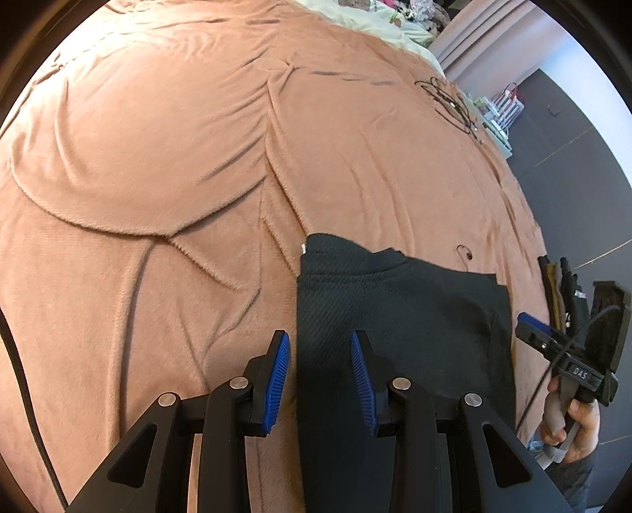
**Question:** I'm trying to figure out if the spot at [430, 177] or the spot at [115, 195] is closer to the camera. Which? Answer in JSON.
**Answer:** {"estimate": "spot at [115, 195]"}

**Question:** Give the depth of the spot at [323, 281] relative to the camera. Give it in cm. Answer in JSON.
**Answer:** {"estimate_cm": 14.1}

**Question:** the depth at the spot at [347, 224]? Give it in cm. Answer in JSON.
**Answer:** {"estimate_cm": 17.6}

**Question:** The spot at [440, 133] closer than the spot at [142, 247]? Answer in JSON.
**Answer:** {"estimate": false}

**Question:** From this vantage point, how far off is the spot at [190, 345]? Give it in cm. Answer in JSON.
**Answer:** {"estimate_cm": 10.9}

**Question:** From the spot at [430, 177], how far is the spot at [440, 133]? Give it in cm. Answer in JSON.
**Answer:** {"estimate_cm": 18.7}

**Question:** how far the spot at [142, 247] from the spot at [190, 345]
Give it in cm. Answer in JSON.
**Answer:** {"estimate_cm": 6.1}

